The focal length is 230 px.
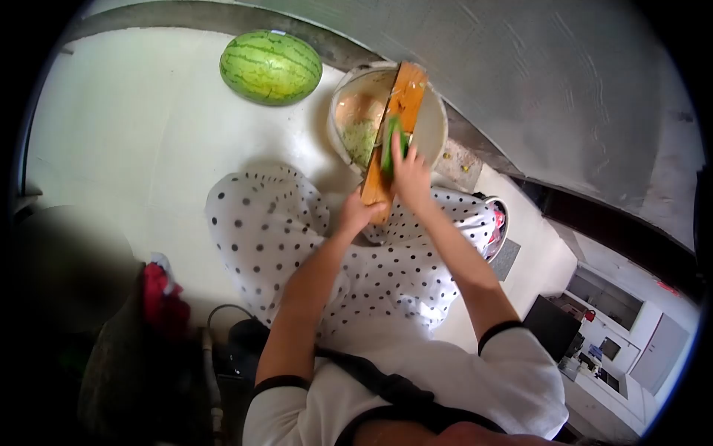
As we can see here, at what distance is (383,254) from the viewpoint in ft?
1.588

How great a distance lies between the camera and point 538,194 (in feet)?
3.941

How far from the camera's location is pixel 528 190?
1142 millimetres

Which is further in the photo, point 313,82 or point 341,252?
point 313,82

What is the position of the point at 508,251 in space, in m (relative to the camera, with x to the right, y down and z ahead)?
(0.950, 0.180, 1.263)

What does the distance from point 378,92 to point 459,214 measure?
45.9 centimetres

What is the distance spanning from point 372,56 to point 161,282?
3.204 ft

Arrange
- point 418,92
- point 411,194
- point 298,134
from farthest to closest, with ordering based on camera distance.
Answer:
point 298,134 > point 418,92 > point 411,194

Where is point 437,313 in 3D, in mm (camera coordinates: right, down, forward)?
(176, 212, 493)

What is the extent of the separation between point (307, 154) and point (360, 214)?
33.5 centimetres

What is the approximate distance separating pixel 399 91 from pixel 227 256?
1.511 feet

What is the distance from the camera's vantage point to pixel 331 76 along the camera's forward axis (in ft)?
1.964

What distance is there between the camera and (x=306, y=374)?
0.765ft

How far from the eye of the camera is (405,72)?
427 mm

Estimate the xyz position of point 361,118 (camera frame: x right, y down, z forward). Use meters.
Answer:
(-0.004, -0.334, 0.673)

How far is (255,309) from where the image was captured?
340mm

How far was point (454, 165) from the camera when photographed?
870 mm

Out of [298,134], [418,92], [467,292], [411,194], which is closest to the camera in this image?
[467,292]

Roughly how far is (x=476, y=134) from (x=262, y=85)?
678 millimetres

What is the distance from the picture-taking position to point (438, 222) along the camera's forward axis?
36.9cm

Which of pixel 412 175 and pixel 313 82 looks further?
pixel 313 82

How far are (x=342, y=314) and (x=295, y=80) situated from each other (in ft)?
1.693
